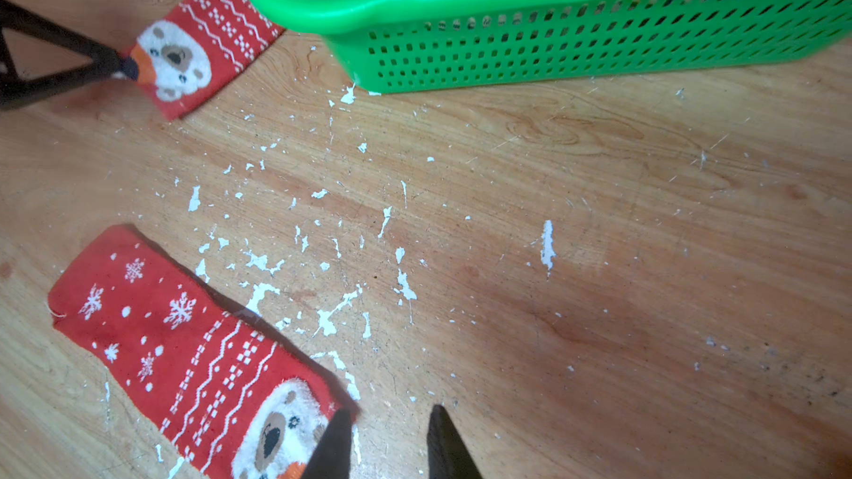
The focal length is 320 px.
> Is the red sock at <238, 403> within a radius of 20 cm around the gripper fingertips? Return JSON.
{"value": true}
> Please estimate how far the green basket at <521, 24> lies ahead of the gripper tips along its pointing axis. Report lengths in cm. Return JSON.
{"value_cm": 13.2}
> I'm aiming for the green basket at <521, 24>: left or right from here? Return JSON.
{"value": "right"}
